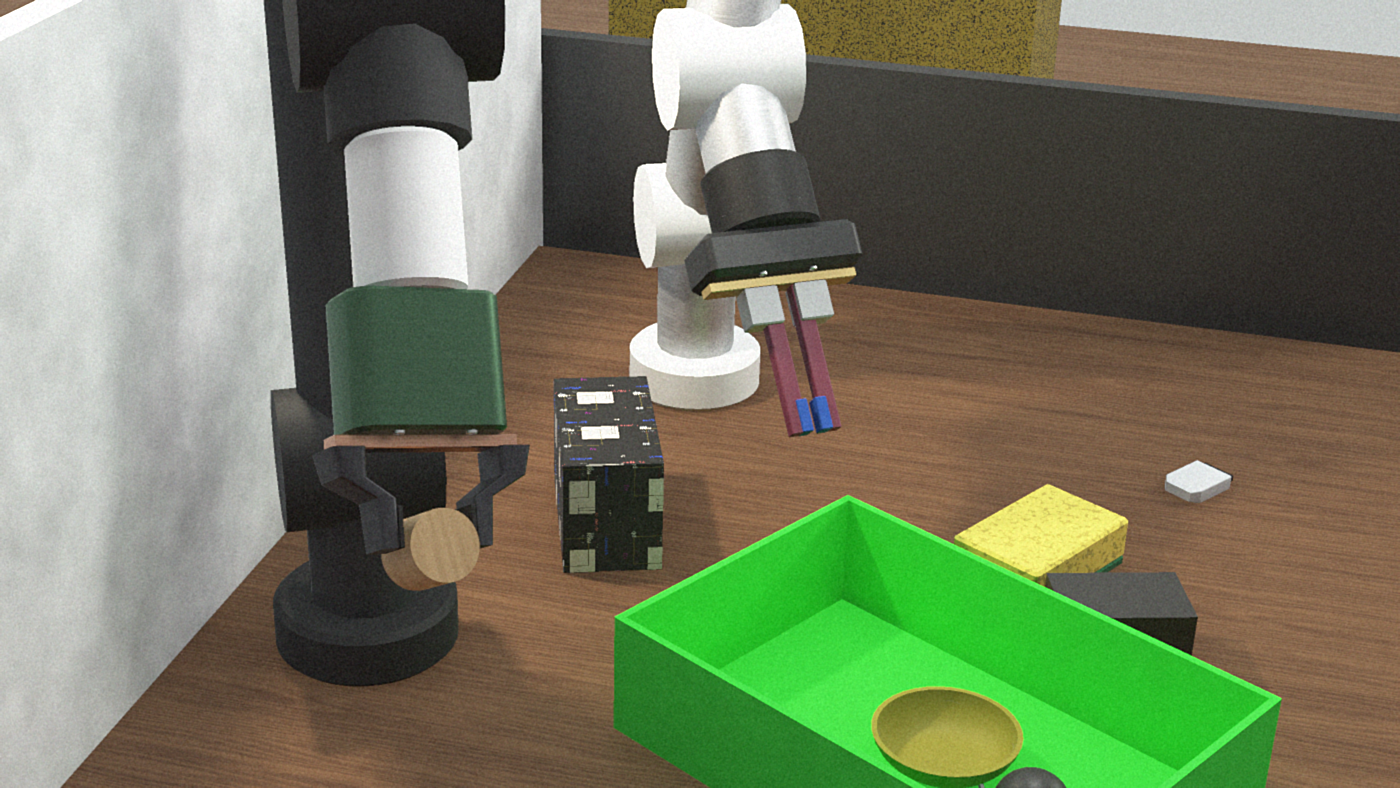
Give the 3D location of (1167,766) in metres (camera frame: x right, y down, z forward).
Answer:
(0.261, 0.208, 1.124)

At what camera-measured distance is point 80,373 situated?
1.049 meters

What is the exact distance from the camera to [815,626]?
1243 millimetres

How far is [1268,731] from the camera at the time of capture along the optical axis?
3.486 ft

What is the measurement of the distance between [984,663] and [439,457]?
0.347 m

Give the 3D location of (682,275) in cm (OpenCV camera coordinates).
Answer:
(-1.3, -8.7, 147.9)

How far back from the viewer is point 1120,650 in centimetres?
112.3

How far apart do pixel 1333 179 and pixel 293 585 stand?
0.903 meters

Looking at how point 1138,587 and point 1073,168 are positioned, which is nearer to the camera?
point 1138,587

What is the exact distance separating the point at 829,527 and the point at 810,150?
563 millimetres

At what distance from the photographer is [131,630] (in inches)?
44.97

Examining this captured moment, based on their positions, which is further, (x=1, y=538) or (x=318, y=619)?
(x=318, y=619)

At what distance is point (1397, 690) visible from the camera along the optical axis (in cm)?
120.2

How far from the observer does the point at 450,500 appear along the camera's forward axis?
137.7cm

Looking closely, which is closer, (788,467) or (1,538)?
(1,538)

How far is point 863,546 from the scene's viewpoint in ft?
4.078

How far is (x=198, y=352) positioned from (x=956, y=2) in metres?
1.979
